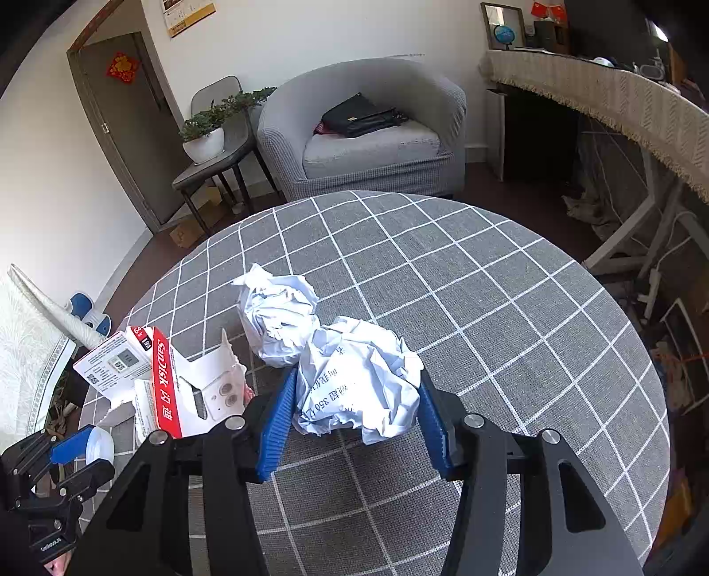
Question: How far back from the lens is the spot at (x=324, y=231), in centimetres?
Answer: 23.0 centimetres

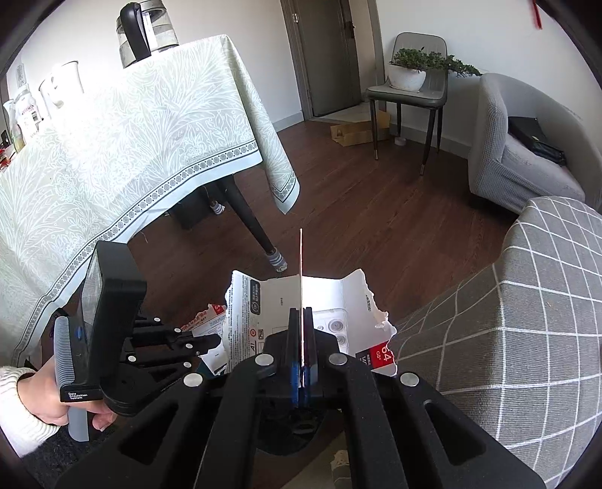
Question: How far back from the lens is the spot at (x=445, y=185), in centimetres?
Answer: 99.0 centimetres

